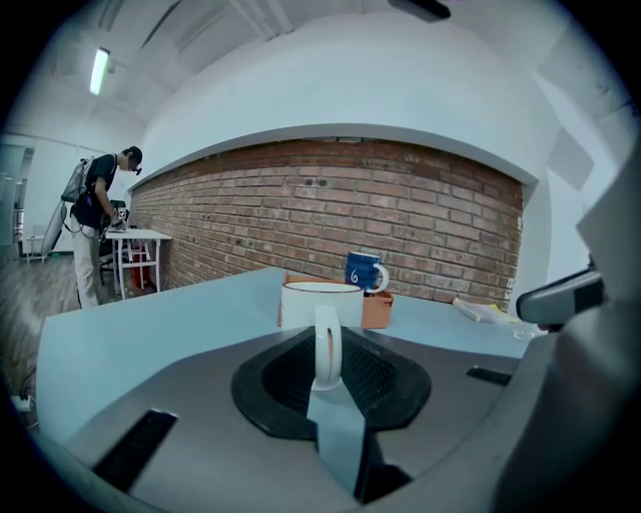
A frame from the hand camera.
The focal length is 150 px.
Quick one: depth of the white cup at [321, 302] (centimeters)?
About 11.1 centimeters.

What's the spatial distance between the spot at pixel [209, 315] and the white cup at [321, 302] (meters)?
Estimated: 0.272 meters.

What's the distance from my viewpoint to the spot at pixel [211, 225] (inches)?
Around 34.3 inches.

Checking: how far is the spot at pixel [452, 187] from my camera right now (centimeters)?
Looks like 51.0 centimeters.

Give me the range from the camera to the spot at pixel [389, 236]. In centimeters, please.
60.0 centimeters, roughly.

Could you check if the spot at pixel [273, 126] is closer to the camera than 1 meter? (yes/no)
Yes

